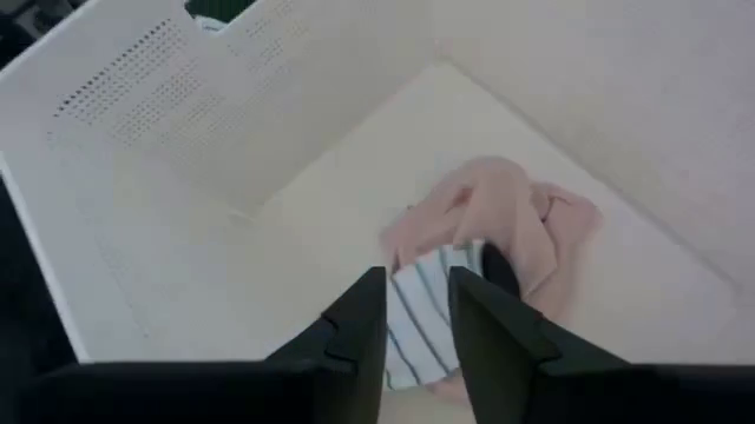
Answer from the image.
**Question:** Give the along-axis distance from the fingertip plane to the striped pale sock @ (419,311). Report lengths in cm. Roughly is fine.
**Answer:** 14

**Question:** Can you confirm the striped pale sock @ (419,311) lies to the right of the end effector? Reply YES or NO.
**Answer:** YES

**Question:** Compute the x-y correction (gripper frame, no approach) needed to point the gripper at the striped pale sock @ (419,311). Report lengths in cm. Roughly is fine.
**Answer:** right 2, down 10

